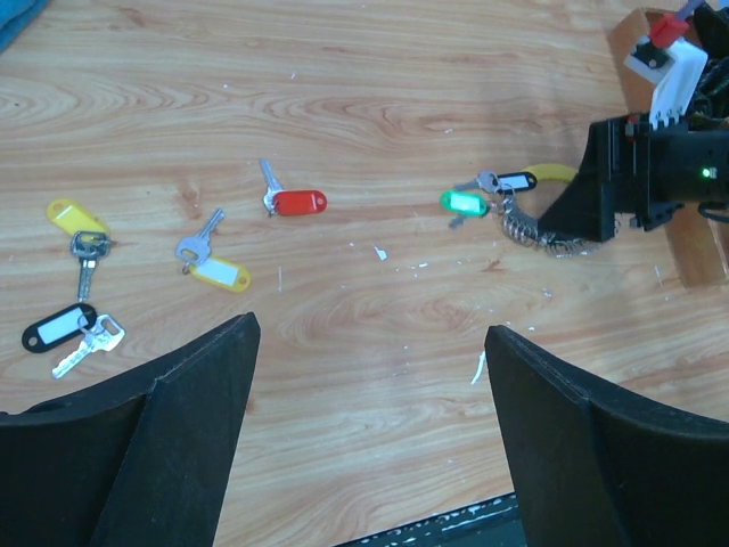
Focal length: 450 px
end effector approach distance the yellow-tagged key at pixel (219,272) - 6 in
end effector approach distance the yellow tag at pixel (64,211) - 7 in
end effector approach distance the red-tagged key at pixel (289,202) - 9 in
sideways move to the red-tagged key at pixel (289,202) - Left by 3 in
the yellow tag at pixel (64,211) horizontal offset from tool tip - Left by 9 in
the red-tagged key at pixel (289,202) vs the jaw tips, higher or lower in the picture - Higher
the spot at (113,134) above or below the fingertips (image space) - Above
